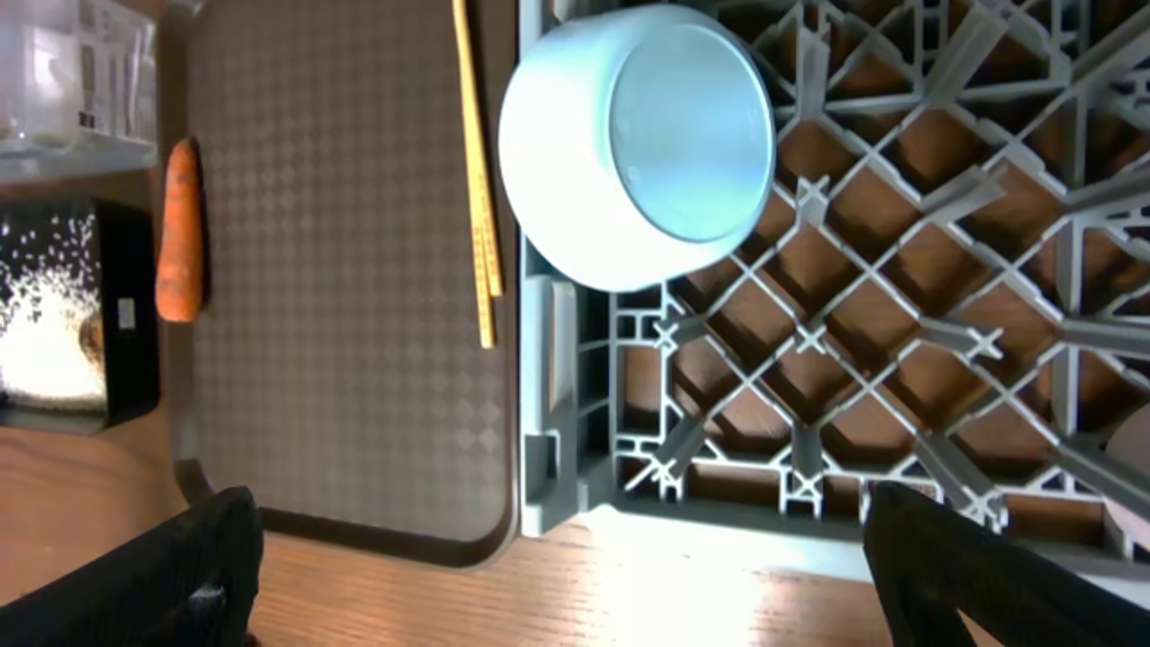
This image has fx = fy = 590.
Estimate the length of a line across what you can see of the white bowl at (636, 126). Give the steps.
True size ≈ 10.9 cm
Opposite edges: (504, 176), (771, 119)
Size in the image = √((771 - 504)² + (176 - 119)²) = 273 px
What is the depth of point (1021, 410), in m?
0.244
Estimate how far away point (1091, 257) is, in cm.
24.5
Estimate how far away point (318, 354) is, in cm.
40.6
